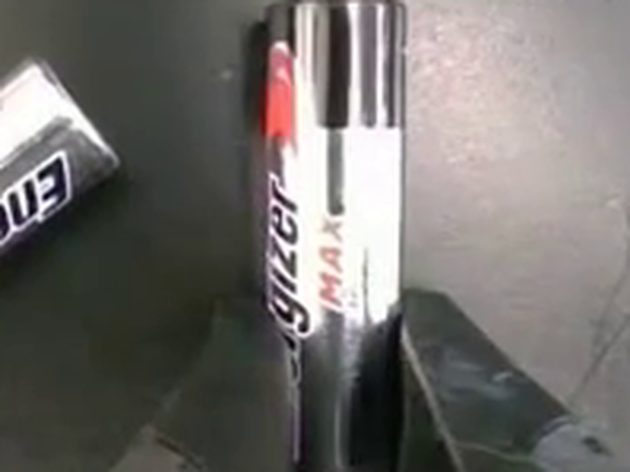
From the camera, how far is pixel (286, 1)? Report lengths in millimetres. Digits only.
99
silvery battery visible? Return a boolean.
True
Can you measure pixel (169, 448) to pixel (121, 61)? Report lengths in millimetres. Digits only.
47
